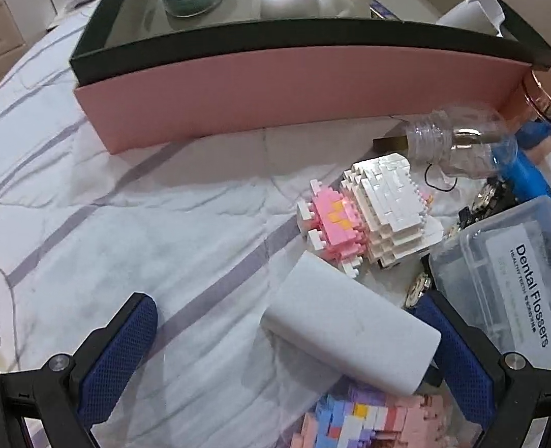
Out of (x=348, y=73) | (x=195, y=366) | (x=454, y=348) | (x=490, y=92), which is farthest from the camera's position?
(x=490, y=92)

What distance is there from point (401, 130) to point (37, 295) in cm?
19.9

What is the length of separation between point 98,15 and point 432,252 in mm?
191

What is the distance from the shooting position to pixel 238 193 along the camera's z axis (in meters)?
0.134

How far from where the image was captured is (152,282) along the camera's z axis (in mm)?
116

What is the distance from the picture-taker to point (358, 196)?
0.373ft

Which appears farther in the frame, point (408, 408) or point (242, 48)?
point (242, 48)

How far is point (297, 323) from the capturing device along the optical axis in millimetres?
82

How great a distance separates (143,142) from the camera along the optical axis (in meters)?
0.142

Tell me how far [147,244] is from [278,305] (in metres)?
0.068

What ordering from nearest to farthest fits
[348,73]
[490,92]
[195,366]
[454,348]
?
[454,348], [195,366], [348,73], [490,92]

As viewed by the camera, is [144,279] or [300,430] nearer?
[300,430]

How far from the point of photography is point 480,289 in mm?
84

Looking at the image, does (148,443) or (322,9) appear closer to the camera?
(148,443)

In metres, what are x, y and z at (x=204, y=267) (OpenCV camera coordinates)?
(-0.028, 0.017, 0.120)

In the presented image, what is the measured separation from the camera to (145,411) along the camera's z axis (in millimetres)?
94

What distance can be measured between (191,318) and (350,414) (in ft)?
0.215

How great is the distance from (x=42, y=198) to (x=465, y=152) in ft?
0.712

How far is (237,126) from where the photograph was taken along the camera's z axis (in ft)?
0.480

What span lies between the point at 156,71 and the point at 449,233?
14.4cm

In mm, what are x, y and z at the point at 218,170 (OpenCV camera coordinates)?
(-26, -24, 139)

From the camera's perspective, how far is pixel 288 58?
11.6cm

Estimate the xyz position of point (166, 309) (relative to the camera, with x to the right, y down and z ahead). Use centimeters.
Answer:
(-4.1, 3.3, 11.2)
